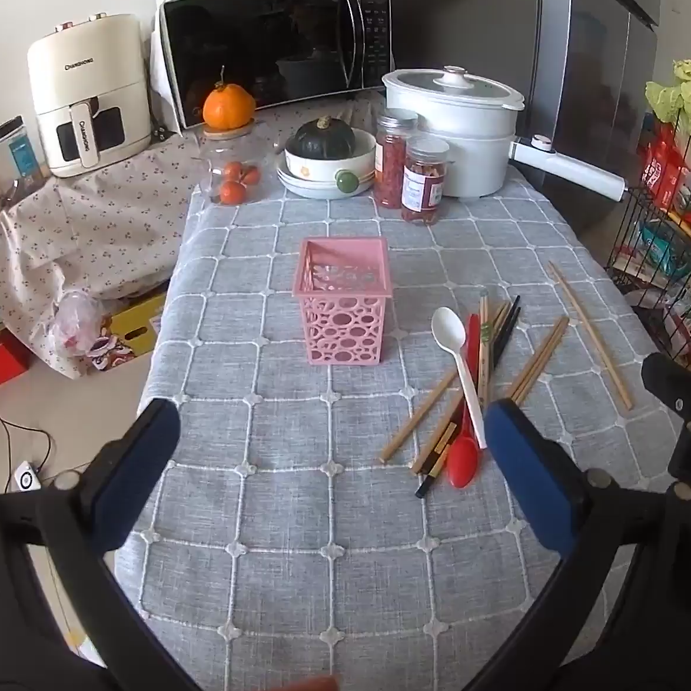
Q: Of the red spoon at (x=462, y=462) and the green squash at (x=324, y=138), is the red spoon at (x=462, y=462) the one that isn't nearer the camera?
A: no
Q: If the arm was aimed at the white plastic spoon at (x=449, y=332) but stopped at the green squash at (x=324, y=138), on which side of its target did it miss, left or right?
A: left
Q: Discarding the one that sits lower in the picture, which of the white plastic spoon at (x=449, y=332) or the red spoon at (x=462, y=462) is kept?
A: the white plastic spoon
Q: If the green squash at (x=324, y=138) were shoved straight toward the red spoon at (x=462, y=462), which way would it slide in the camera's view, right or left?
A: right
